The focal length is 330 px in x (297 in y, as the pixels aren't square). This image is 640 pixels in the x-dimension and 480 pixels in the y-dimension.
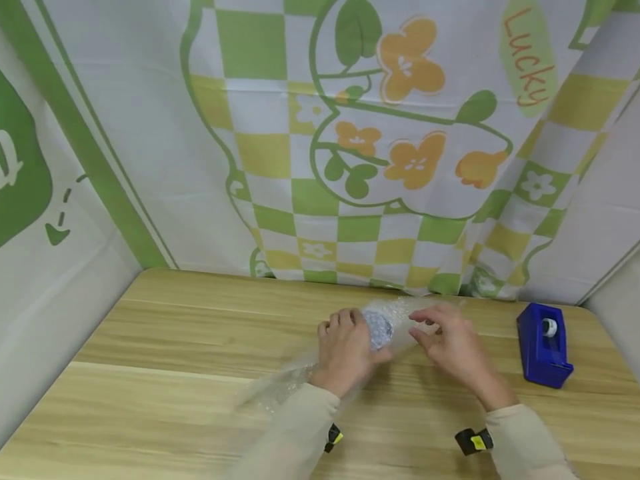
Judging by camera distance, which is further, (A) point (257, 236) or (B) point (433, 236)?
(A) point (257, 236)

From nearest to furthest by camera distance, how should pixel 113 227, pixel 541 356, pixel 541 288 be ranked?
pixel 541 356 → pixel 113 227 → pixel 541 288

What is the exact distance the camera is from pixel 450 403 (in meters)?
0.520

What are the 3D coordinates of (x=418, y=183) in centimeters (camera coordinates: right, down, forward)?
(14.6, -9.2, 47.3)

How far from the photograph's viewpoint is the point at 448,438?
1.571 feet

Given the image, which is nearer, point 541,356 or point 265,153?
point 265,153

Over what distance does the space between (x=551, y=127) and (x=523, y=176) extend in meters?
0.095

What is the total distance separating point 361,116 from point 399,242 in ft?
0.877

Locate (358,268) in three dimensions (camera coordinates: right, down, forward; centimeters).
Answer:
(8.1, 6.7, 68.5)

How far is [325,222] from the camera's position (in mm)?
545

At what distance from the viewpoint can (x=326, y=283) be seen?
743 mm

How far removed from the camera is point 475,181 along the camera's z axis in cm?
47.4

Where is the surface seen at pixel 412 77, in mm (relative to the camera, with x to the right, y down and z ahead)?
(104, -204, 363)

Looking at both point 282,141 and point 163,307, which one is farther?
point 163,307

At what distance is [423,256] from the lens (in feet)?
1.976

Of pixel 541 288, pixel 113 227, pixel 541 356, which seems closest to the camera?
pixel 541 356

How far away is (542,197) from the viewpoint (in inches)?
20.06

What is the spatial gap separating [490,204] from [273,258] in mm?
436

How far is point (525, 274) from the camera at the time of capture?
625mm

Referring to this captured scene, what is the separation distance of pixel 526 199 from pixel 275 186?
0.418 m

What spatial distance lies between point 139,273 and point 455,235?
665 mm

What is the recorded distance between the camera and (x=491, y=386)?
386mm

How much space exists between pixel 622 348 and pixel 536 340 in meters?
0.205
